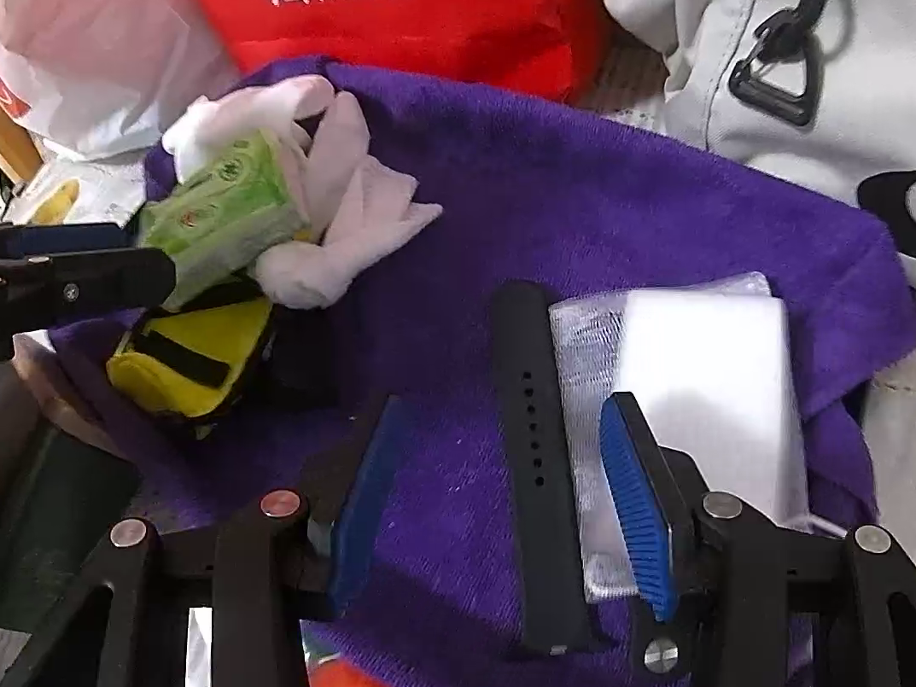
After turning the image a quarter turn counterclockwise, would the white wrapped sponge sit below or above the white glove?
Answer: above
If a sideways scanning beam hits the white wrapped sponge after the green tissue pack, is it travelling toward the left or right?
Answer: right
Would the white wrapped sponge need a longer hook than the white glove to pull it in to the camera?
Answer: no
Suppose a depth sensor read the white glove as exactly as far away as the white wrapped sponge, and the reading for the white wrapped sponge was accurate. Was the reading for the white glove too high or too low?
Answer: too low
